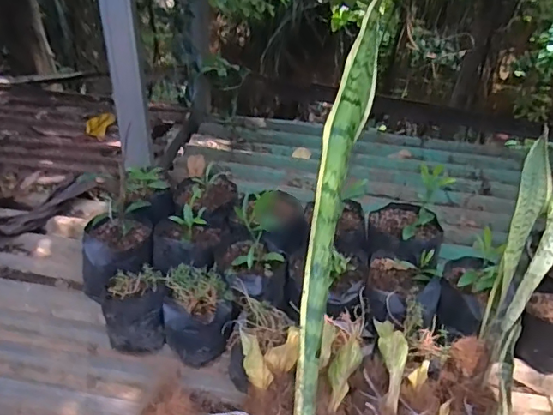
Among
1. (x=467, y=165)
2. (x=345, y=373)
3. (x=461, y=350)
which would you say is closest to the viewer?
(x=345, y=373)

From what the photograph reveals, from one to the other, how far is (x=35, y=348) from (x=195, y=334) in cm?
33.9

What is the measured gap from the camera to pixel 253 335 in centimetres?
91.0

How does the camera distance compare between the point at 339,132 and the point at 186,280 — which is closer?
the point at 339,132

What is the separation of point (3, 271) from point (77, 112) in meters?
0.821

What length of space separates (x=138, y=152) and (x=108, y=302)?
0.470 metres

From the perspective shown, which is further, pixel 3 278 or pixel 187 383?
pixel 3 278

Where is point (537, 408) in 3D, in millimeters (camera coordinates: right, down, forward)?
(467, 359, 943)

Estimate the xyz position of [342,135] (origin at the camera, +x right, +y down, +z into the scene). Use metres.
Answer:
(0.058, -0.063, 0.462)

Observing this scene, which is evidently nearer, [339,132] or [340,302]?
[339,132]

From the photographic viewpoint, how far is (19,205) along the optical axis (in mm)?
1407

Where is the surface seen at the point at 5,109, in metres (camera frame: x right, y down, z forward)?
(-0.962, -0.349, 1.875)

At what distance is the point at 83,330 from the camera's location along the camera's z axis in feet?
3.664

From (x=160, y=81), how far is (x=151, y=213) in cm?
78.4

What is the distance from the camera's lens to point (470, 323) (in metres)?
0.935

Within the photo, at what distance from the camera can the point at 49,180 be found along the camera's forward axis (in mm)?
1474

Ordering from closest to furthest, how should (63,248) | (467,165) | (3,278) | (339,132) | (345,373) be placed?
(339,132), (345,373), (3,278), (63,248), (467,165)

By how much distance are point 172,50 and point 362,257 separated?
3.389 feet

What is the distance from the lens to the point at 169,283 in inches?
39.93

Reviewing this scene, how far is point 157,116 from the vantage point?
182.3 cm

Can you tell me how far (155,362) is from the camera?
3.369ft

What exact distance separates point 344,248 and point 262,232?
17.6 cm

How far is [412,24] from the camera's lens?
2678 mm
